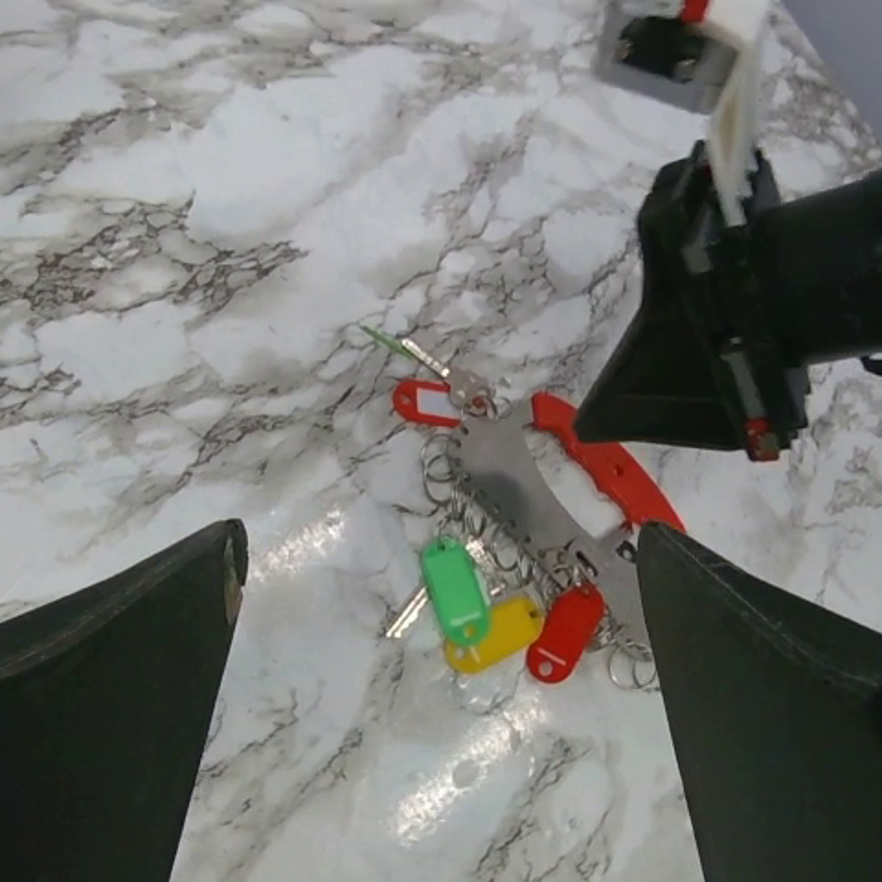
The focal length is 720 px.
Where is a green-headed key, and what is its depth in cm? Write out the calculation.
Pixel: (454, 588)
Endpoints: (436, 540), (474, 644)
Apparent span = sqrt((474 - 436)^2 + (644 - 540)^2) = 111 px
Physical span: about 4.8 cm
Depth = focal length * physical span / apparent span = 720 * 4.8 / 111 = 31.1 cm
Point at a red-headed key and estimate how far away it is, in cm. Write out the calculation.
Pixel: (572, 620)
Endpoints: (540, 678), (593, 585)
Apparent span = sqrt((593 - 540)^2 + (678 - 585)^2) = 107 px
Physical span: about 5.1 cm
Depth = focal length * physical span / apparent span = 720 * 5.1 / 107 = 34.3 cm
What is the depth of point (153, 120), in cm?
34.3
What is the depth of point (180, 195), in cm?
33.6
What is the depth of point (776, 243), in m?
0.228
